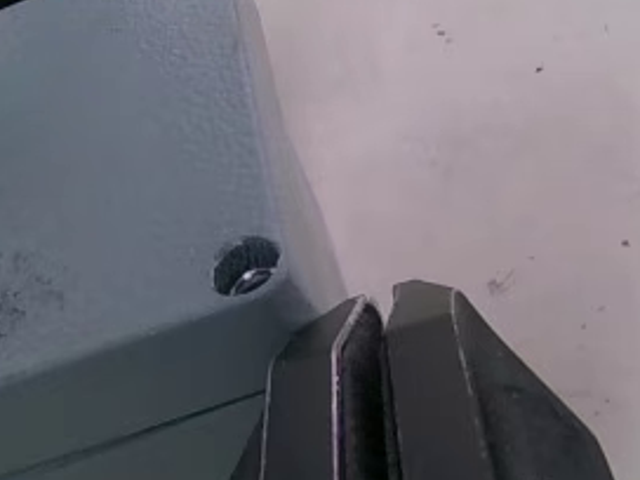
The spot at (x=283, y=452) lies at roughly 77 mm from the camera.
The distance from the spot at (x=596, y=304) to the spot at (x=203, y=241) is 86 mm.
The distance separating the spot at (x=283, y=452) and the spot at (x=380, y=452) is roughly 8 mm.
